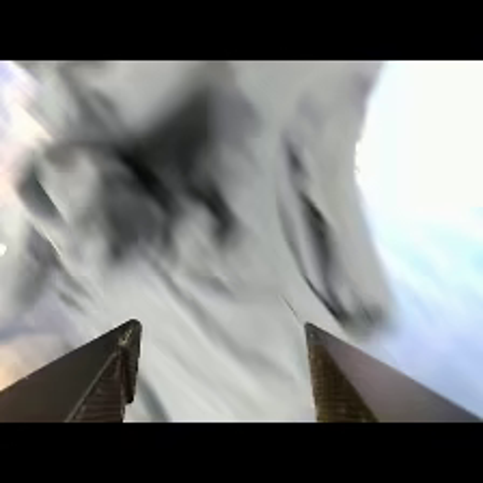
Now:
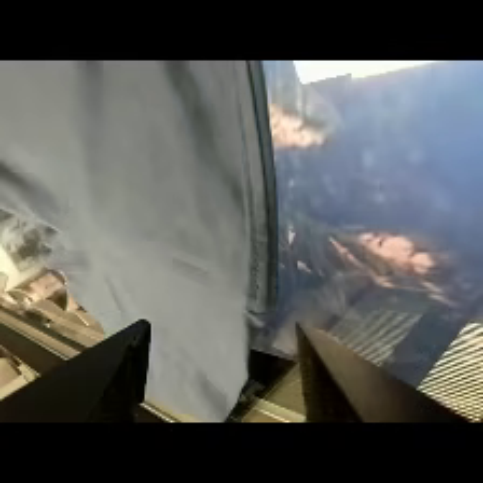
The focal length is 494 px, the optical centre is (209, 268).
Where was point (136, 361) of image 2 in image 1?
on the gripper
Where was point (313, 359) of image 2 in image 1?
on the gripper
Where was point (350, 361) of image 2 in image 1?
on the gripper
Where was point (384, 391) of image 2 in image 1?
on the gripper
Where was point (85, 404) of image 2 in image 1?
on the gripper
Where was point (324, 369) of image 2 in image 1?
on the gripper
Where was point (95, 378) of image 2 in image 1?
on the gripper
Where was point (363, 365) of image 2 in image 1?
on the gripper
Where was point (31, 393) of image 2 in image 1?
on the gripper
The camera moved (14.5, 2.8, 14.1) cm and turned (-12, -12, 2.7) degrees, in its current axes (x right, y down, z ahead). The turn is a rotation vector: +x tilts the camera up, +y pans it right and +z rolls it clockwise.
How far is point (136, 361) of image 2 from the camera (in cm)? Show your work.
In image 1: it moves with the camera, so can't triangulate
Estimated depth ~ 17.8 cm
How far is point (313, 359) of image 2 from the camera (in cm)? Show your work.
In image 1: it moves with the camera, so can't triangulate
Estimated depth ~ 16.8 cm
